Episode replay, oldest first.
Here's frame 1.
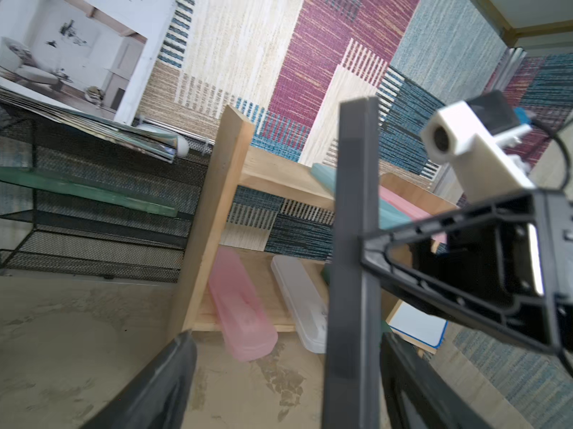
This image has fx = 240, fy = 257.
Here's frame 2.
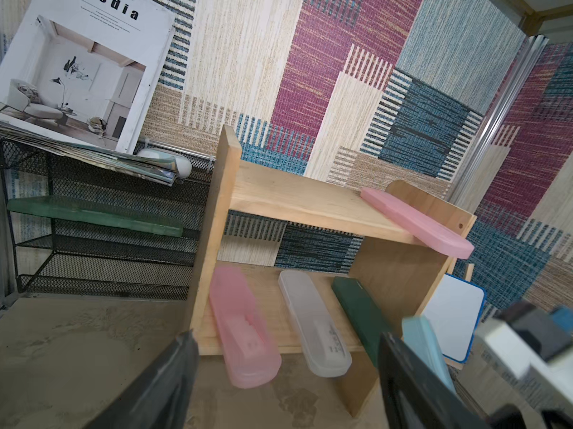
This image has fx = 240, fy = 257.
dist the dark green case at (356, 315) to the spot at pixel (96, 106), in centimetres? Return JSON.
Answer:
{"result_cm": 56.5}
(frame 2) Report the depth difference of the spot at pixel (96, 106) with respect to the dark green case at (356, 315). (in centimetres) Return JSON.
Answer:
{"result_cm": -8.9}
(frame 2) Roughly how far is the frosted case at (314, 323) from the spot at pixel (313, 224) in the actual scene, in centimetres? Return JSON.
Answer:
{"result_cm": 20.3}
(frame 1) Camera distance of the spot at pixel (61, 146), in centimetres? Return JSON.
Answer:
{"result_cm": 49.1}
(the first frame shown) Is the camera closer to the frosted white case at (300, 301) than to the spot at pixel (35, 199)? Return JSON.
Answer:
{"result": true}
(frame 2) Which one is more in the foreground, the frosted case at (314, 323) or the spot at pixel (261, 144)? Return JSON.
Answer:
{"result": "frosted case at (314, 323)"}
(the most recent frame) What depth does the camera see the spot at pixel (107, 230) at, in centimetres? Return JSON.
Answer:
{"result_cm": 59.0}
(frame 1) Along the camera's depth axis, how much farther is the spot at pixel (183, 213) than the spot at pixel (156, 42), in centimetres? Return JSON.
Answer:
{"result_cm": 21.7}
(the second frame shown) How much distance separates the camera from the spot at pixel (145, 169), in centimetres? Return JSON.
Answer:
{"result_cm": 36.1}
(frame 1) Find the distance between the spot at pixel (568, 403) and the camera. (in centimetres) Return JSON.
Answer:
{"result_cm": 54.8}
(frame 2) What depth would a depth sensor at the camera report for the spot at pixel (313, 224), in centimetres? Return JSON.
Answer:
{"result_cm": 30.5}
